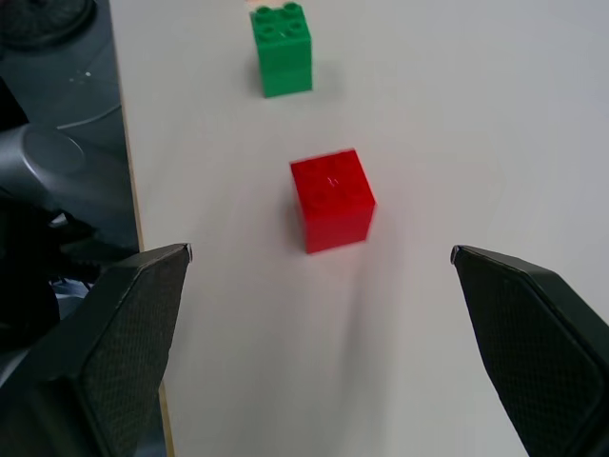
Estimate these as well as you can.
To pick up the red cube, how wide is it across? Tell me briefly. Maybe 3.0 centimeters.
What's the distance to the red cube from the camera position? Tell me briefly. About 15.1 centimeters from the camera.
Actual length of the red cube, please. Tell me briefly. Around 4.2 centimeters, longest side.
